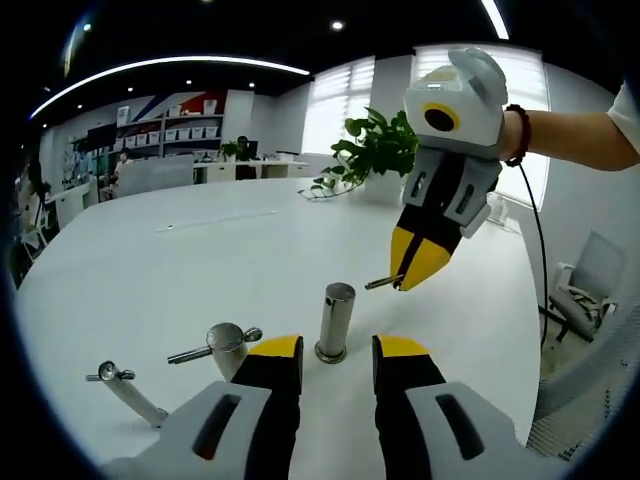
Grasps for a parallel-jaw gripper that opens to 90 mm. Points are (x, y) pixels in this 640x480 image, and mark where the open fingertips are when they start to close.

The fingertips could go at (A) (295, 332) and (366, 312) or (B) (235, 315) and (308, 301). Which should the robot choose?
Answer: A

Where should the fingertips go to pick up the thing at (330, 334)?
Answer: [[291, 317], [377, 328]]

